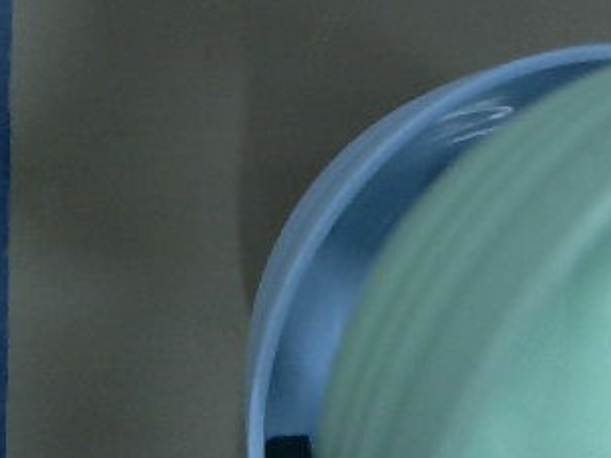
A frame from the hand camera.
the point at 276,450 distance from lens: 15.9 cm
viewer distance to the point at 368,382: 15.5 cm
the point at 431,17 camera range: 24.7 cm
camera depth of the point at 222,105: 23.6 cm
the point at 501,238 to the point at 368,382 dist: 3.2 cm
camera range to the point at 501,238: 15.2 cm
